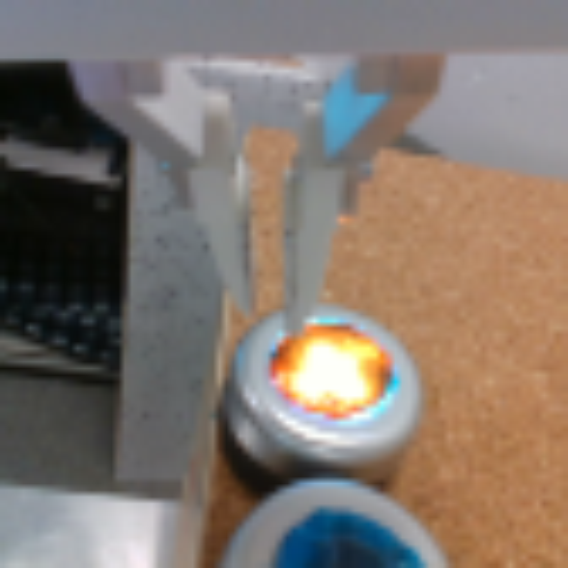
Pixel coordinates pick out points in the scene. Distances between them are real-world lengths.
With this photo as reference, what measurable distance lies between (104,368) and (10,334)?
243 millimetres

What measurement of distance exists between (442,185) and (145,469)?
1252 mm

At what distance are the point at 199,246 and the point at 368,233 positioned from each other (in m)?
0.793

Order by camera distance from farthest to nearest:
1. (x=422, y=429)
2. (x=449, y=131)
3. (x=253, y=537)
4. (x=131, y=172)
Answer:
(x=131, y=172) → (x=449, y=131) → (x=422, y=429) → (x=253, y=537)

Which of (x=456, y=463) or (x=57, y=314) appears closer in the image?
(x=456, y=463)

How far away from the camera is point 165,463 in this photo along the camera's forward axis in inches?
58.89

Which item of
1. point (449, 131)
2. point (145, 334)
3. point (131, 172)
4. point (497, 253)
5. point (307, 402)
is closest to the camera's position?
point (307, 402)

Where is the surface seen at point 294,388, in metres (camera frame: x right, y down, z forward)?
(0.001, 0.034, 0.232)

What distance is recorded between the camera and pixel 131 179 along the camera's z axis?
3.460 ft

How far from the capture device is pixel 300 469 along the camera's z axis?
227 mm

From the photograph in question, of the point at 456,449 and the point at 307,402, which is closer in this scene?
the point at 307,402

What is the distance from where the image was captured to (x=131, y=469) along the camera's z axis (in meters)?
1.507

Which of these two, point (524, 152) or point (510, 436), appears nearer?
point (510, 436)

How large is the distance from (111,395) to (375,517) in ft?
5.060

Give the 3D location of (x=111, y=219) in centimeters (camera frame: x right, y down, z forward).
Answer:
(-38.0, -13.9, 151.3)

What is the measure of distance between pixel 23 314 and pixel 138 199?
0.680m

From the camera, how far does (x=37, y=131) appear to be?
1.427 metres

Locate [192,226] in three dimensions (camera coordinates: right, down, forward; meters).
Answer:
(-0.153, -0.091, 1.109)

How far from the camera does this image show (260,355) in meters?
0.243

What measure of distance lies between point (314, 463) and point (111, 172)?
130.6 centimetres

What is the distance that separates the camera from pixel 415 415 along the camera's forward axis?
24.1 centimetres

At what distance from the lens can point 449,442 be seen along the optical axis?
278mm

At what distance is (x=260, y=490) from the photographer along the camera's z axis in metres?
0.243
